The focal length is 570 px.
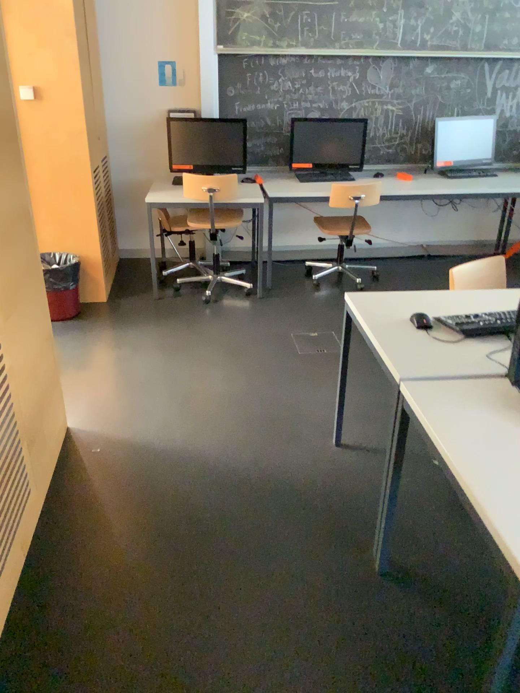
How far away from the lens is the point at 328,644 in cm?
170

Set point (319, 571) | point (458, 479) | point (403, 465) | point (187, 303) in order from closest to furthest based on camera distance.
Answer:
point (458, 479), point (319, 571), point (403, 465), point (187, 303)

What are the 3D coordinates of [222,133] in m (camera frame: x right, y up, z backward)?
(-0.27, 1.53, -4.27)

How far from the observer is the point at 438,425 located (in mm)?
1450

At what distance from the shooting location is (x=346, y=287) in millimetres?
4516

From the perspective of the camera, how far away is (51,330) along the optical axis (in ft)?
12.0

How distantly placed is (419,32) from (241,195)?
6.40ft

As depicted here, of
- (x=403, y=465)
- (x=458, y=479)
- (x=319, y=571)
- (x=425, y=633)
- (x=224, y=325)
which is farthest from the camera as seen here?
(x=224, y=325)

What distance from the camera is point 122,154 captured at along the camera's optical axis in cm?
465

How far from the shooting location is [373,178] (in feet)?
14.6

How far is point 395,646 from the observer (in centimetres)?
169

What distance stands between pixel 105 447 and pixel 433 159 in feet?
11.6

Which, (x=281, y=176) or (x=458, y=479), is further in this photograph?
(x=281, y=176)

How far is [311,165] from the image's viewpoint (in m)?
4.55

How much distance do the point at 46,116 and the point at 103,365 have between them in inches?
64.8

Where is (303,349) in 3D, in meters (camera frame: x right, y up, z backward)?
(0.27, -0.06, -3.50)

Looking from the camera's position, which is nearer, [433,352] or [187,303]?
[433,352]

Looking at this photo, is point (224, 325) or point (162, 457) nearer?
point (162, 457)

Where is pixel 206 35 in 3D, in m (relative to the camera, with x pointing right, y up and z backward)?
(-0.40, 2.31, -4.37)

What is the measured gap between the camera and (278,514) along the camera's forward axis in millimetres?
2189

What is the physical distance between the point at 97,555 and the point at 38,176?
2.65 metres

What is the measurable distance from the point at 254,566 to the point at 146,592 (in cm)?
37

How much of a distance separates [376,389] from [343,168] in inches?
95.7
